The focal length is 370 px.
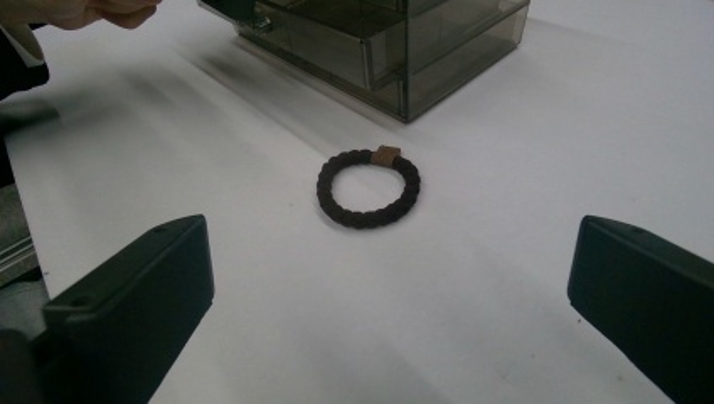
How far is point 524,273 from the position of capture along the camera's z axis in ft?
0.550

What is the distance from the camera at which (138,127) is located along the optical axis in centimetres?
28.1

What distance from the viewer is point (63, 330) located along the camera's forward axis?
0.174 feet

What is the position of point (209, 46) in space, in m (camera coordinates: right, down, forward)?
(-0.146, -0.155, 0.362)

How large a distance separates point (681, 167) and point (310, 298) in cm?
21.1

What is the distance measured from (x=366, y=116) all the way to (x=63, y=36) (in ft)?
1.309

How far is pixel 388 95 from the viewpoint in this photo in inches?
9.51

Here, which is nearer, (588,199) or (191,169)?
(588,199)

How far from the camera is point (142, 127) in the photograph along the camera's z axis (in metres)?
0.281

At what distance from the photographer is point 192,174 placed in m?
0.238

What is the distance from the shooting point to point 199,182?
0.232m

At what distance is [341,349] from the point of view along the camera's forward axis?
0.506ft

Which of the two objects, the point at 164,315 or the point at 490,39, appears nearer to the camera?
the point at 164,315

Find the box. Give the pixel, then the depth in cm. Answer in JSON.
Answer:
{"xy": [404, 41], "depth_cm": 20.3}

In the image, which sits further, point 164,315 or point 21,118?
point 21,118

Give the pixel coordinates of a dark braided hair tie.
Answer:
(327,189)

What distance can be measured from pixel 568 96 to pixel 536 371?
19.0cm

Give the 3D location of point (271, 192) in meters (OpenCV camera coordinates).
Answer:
(-0.050, -0.005, 0.219)

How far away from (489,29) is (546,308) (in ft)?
0.630
